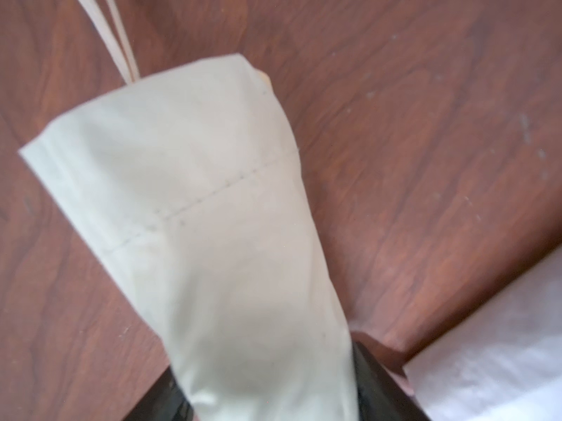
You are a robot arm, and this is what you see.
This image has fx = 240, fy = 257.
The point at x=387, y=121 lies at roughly 4.3 in from the camera.
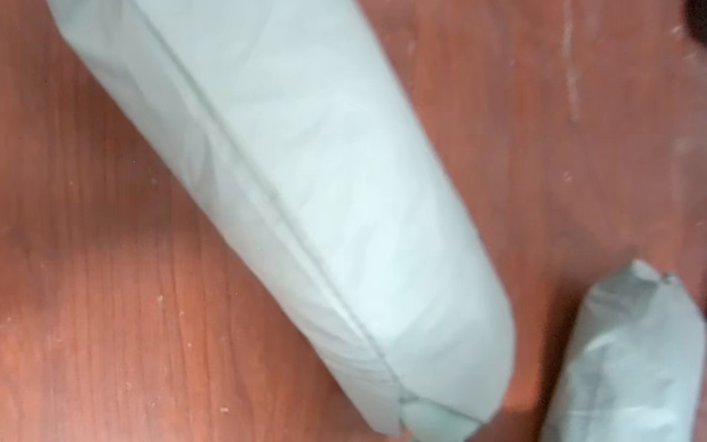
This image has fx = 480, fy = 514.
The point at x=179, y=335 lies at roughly 5.6 in from the camera.
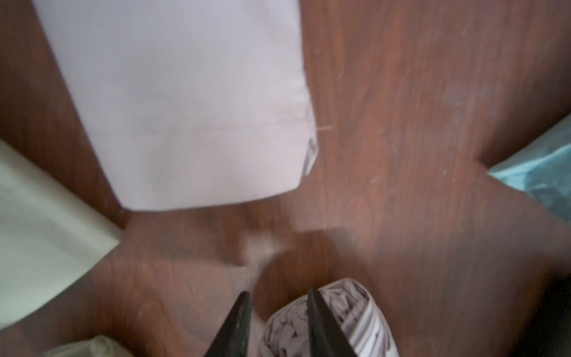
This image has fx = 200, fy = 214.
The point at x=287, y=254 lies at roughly 4.4 in from the camera.
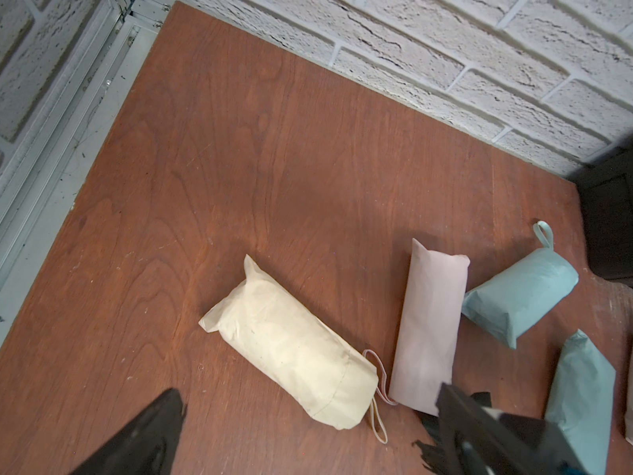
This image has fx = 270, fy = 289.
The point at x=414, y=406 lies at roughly 10.5 in from the camera.
